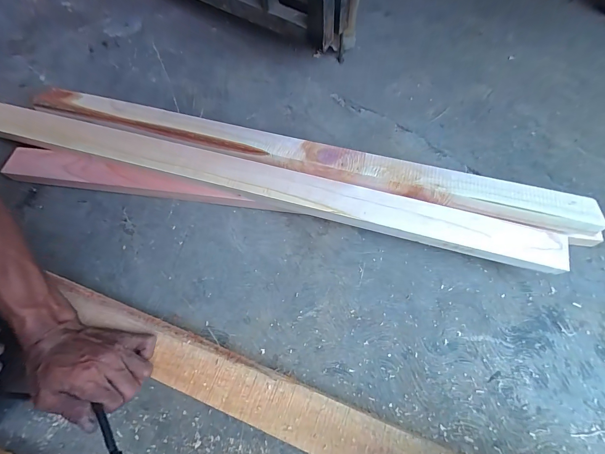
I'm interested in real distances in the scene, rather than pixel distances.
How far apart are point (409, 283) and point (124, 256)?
0.458m

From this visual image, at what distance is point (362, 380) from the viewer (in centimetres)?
40.0

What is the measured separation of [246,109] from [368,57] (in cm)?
31.4

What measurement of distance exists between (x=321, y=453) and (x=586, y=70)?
91.9 cm

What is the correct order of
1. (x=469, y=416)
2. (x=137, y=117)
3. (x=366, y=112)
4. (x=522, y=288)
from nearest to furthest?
(x=469, y=416)
(x=522, y=288)
(x=137, y=117)
(x=366, y=112)

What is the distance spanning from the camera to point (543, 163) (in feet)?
1.753

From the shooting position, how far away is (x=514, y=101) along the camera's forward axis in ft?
1.982

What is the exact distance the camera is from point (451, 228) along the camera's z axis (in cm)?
42.0

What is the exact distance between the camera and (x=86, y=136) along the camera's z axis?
18.46 inches

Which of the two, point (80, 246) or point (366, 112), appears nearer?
point (80, 246)

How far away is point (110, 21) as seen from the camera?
656 mm

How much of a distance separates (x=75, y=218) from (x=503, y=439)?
2.376 ft

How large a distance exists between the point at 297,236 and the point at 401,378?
10.19 inches

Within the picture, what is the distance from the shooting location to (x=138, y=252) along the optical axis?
0.463 metres

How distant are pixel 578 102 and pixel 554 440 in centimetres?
64.3

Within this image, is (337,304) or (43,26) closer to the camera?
(337,304)

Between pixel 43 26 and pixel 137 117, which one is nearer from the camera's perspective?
pixel 137 117

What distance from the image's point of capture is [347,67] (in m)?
0.624

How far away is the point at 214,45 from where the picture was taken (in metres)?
0.651

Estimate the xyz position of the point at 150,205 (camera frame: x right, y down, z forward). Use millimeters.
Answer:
(-263, -37, 493)

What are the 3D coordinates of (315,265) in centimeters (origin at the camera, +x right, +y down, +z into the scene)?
(2.1, 6.2, 46.0)

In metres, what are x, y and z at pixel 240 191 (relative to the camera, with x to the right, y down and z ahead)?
(-0.098, -0.057, 0.449)

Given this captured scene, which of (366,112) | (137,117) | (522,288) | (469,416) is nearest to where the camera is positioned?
(469,416)
